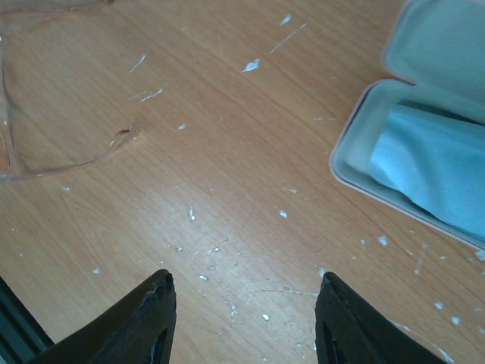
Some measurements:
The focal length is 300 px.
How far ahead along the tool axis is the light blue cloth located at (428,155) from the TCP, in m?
0.093 metres more.
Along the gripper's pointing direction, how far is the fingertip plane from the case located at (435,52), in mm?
I'd say 102 millimetres.
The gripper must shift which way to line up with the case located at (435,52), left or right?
Right, that's it.
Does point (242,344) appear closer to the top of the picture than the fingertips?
No.
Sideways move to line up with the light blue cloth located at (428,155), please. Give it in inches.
Probably 4.2 inches to the right.
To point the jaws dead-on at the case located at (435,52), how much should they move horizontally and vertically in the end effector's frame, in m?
The gripper should go 0.100 metres to the right and 0.061 metres up.
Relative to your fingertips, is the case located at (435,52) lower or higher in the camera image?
The case located at (435,52) is higher in the camera image.
